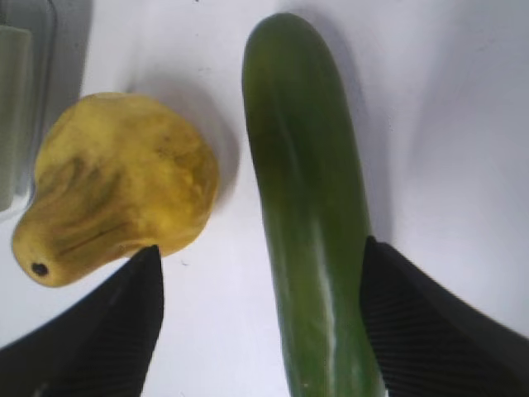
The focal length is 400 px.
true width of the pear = 6.8 cm
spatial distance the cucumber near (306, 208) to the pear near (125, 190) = 6.5 cm
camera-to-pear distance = 14.5 cm
